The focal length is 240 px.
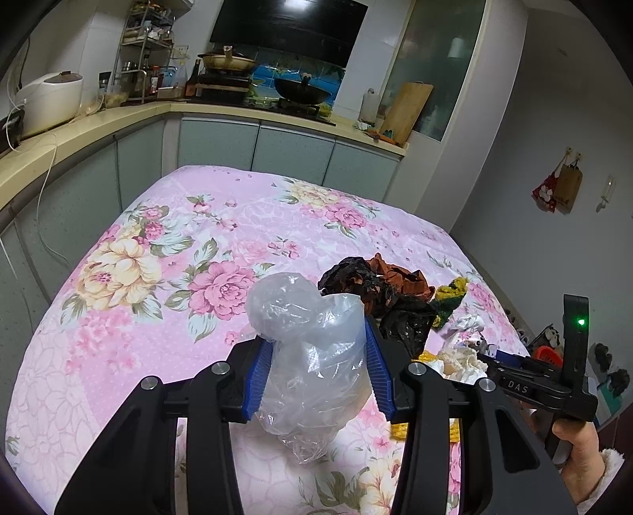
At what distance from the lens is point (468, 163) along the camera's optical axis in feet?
3.098

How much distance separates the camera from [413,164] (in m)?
1.086

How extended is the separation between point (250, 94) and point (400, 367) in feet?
5.471

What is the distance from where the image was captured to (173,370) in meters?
0.152

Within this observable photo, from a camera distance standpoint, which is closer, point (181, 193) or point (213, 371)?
point (213, 371)

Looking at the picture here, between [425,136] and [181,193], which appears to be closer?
[181,193]

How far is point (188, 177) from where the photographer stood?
1.227ft

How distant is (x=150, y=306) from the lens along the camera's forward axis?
18.7cm

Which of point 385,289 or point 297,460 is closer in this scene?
point 297,460

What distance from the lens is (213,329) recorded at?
0.194m

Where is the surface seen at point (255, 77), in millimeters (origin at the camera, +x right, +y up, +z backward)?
(-382, 1163, -1166)

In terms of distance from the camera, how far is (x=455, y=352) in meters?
0.201

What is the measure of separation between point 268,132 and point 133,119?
1.977 feet

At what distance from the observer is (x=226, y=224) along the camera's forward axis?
31.1 centimetres

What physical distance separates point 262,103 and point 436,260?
122.8cm

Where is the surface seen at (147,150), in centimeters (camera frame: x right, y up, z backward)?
(-65.2, 43.5, -70.2)

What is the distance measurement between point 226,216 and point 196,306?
0.164 meters

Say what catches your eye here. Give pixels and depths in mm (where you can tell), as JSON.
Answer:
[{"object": "wall", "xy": [554, 139]}, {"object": "crumpled clear plastic bag", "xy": [313, 353]}, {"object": "rice cooker", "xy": [50, 101]}, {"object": "pink floral tablecloth", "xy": [166, 285], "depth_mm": 211}]
